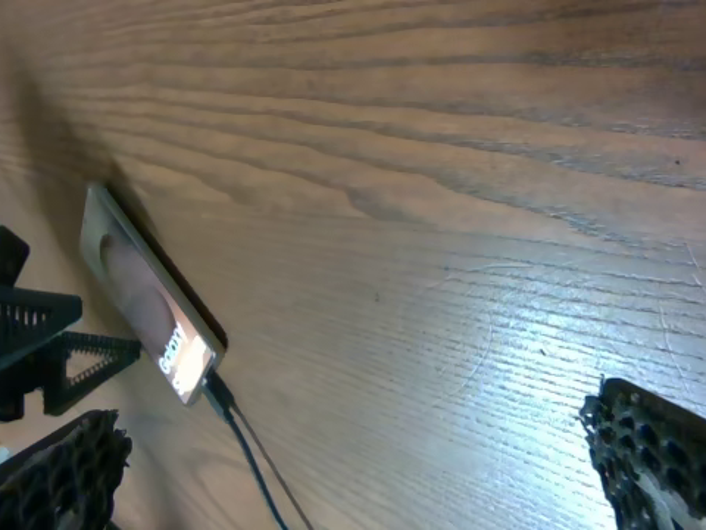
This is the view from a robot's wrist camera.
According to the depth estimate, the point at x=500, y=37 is 6.2 inches from the camera.
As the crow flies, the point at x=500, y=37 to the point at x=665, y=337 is 4.3 inches.
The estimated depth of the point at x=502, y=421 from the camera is 7.6 inches.
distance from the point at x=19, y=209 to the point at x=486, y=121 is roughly 18.3 inches
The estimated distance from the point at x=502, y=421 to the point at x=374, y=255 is 3.4 inches.
